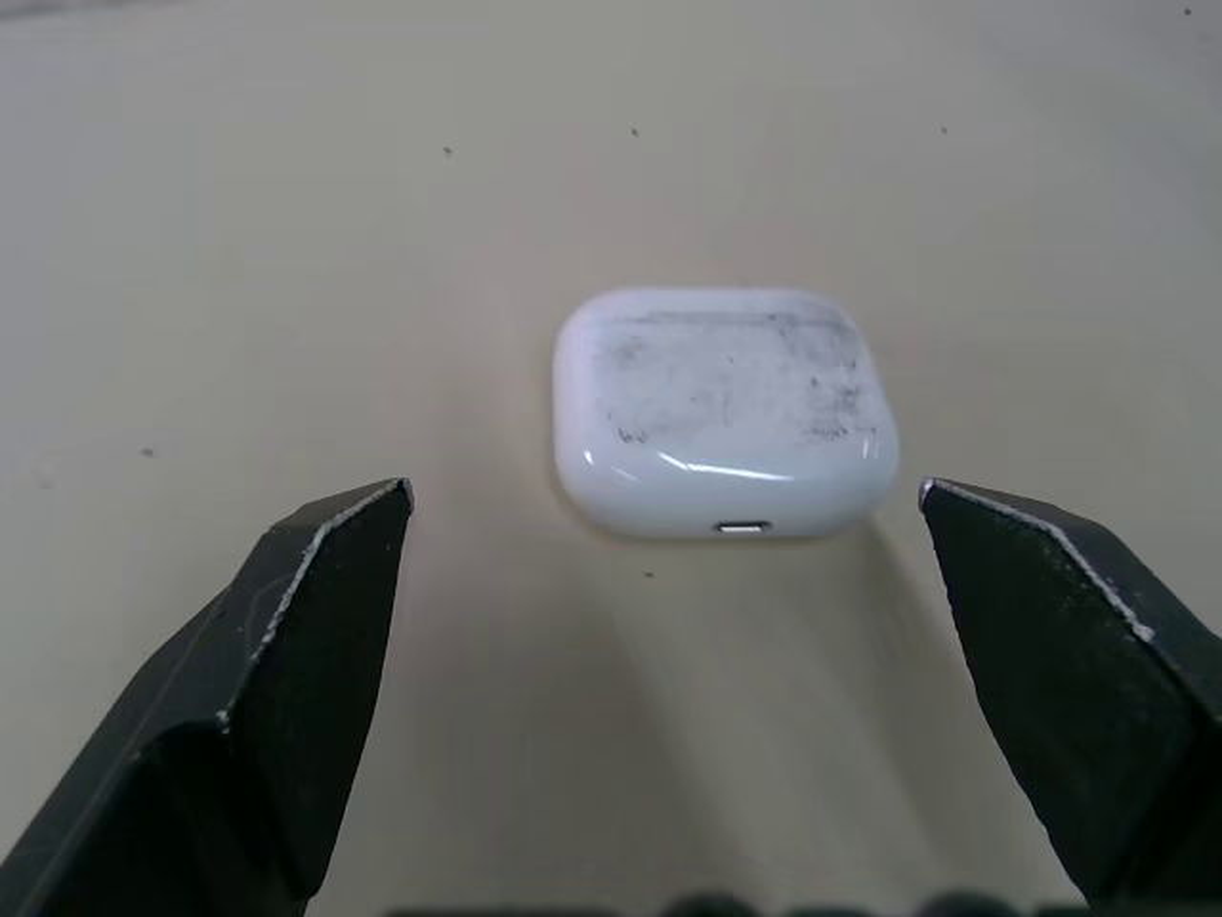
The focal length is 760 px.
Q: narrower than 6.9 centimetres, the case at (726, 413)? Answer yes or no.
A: yes
